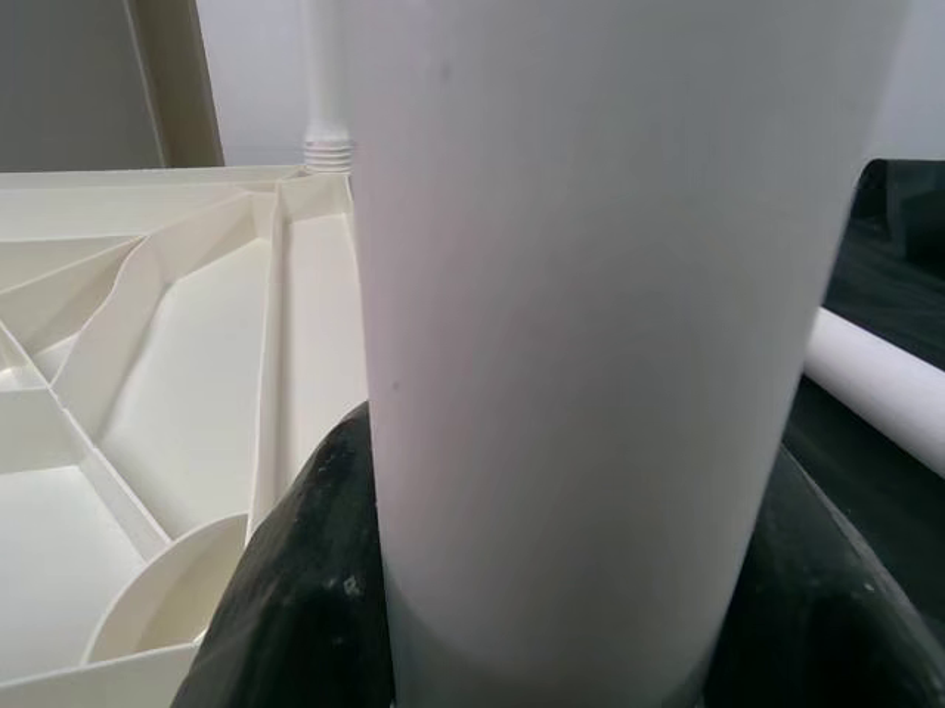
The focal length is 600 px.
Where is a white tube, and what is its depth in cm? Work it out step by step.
Location: (894, 390)
Opposite edges: (864, 418), (910, 355)
Size in pixels = √((910 − 864)² + (418 − 355)²) = 78 px
Real size ≈ 3.3 cm
Depth = focal length × real size / size in pixels = 600 × 3.3 / 78 = 25.4 cm
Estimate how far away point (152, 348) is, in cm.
26.7
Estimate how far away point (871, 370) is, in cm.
25.6
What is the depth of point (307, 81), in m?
0.482
